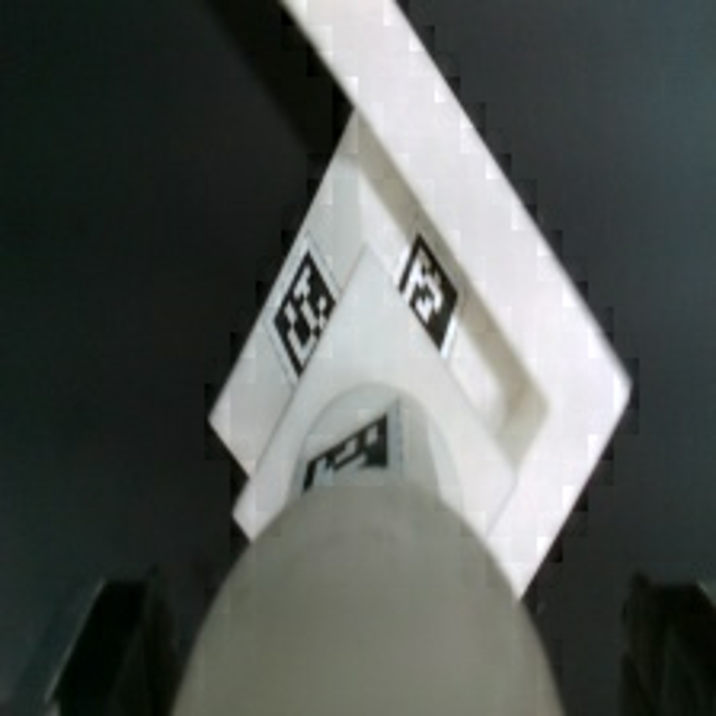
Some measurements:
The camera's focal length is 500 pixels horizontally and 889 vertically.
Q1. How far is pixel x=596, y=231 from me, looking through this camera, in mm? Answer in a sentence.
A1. As far as I can tell, pixel x=596, y=231 is 193 mm from the camera.

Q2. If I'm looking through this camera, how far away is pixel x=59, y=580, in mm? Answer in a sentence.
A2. Pixel x=59, y=580 has a depth from the camera of 206 mm.

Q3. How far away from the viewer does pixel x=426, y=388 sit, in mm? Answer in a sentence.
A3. Relative to the camera, pixel x=426, y=388 sits at a depth of 134 mm.

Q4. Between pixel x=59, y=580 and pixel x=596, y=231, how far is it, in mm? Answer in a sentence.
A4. Measured point to point, pixel x=596, y=231 and pixel x=59, y=580 are 227 mm apart.

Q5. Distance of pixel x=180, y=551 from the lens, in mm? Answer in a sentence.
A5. From where the picture was taken, pixel x=180, y=551 is about 206 mm away.

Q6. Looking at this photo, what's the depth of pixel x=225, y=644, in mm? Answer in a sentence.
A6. Measured from the camera, pixel x=225, y=644 is 68 mm away.

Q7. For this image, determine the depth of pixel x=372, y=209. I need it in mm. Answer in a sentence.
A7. The depth of pixel x=372, y=209 is 175 mm.

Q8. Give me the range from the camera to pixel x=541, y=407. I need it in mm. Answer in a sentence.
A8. The distance from the camera to pixel x=541, y=407 is 173 mm.

